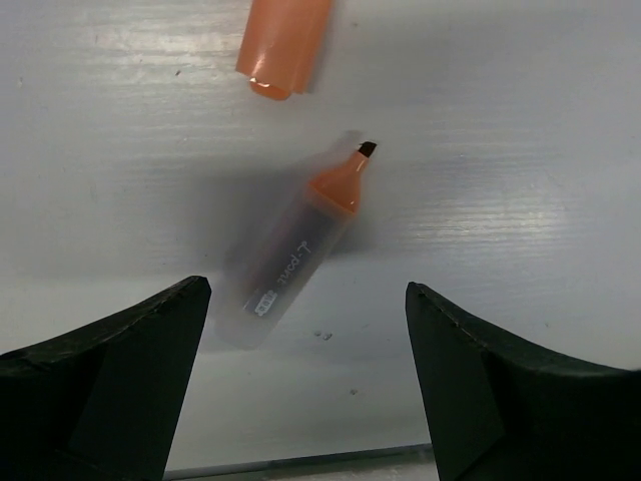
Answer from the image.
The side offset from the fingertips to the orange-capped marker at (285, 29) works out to 5mm left.
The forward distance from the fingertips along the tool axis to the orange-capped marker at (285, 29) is 48mm.
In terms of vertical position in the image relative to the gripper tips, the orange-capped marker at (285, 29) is further up.
